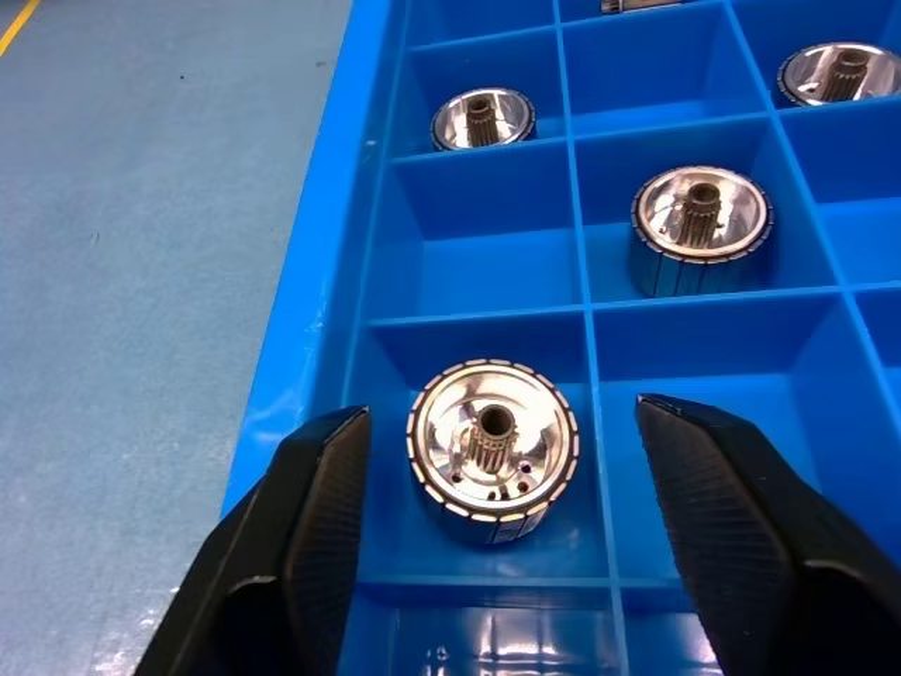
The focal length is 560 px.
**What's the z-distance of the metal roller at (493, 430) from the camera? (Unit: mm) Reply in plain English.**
From where the picture was taken, the metal roller at (493, 430) is about 133 mm away.

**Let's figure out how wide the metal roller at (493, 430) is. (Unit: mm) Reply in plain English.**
Measured across, the metal roller at (493, 430) comes to 39 mm.

